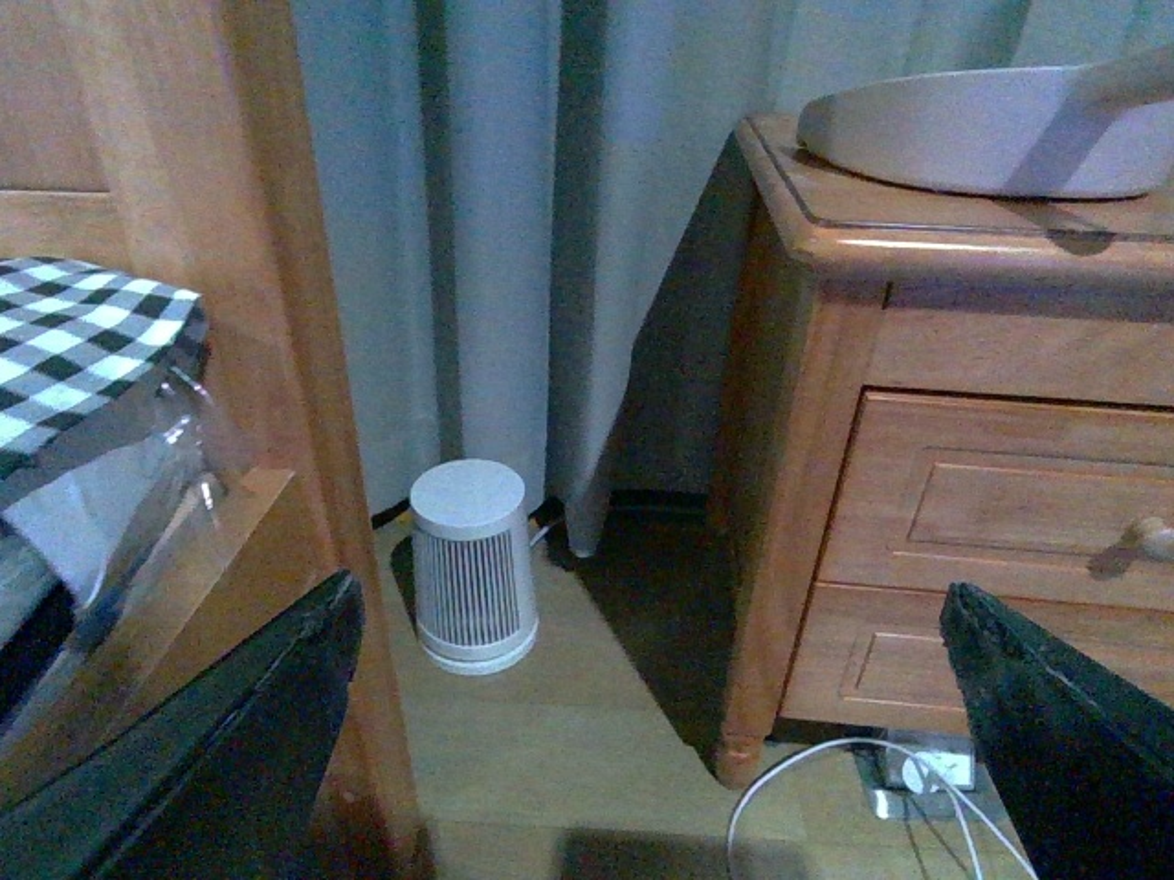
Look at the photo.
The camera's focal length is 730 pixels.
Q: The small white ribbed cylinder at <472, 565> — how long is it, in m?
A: 0.228 m
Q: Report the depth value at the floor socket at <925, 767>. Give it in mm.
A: 650 mm
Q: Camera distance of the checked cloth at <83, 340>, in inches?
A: 10.2 in
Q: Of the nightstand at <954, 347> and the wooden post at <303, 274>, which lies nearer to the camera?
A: the wooden post
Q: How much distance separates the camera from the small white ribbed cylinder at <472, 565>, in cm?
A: 72.2 cm
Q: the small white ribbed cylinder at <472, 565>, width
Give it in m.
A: 0.120 m
